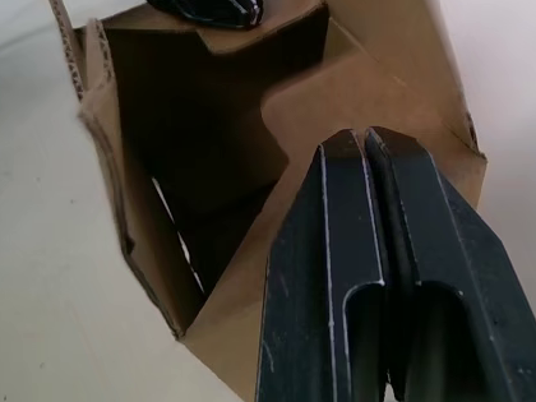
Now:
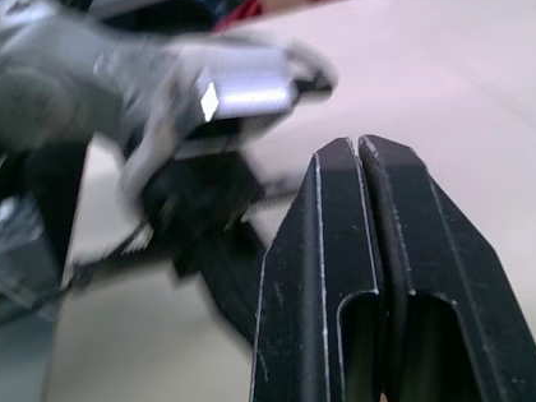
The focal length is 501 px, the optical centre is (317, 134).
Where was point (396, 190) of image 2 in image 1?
on the gripper
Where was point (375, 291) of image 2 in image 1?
on the gripper
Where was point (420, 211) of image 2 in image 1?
on the gripper
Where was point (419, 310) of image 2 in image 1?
on the gripper
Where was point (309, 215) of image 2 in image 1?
on the gripper
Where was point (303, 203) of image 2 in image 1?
on the gripper
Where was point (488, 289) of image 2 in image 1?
on the gripper
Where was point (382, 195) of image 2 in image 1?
on the gripper
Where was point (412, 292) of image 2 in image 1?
on the gripper
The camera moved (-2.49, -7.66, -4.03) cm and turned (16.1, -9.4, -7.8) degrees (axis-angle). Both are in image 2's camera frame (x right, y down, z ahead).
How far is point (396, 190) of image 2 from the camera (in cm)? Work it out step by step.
Match in image 1: it moves with the camera, so can't triangulate
Estimated depth ≈ 7.3 cm
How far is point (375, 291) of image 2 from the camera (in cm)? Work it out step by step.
Match in image 1: it moves with the camera, so can't triangulate
Estimated depth ≈ 6.0 cm
